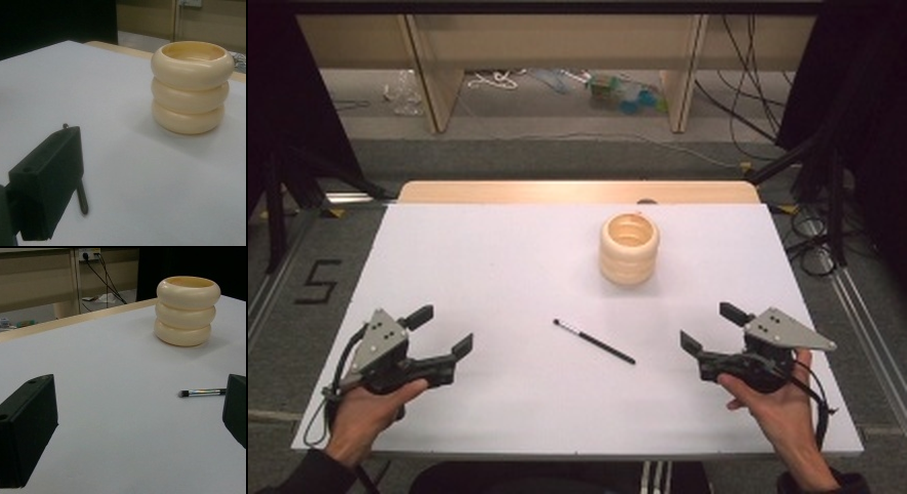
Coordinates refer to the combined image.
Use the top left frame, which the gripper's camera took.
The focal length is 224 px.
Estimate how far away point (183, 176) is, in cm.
24.6
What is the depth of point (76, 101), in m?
0.379
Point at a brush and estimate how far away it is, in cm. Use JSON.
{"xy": [82, 198], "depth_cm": 22.0}
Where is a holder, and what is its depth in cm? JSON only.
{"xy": [193, 89], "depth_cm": 25.9}
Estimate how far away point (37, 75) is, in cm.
47.0
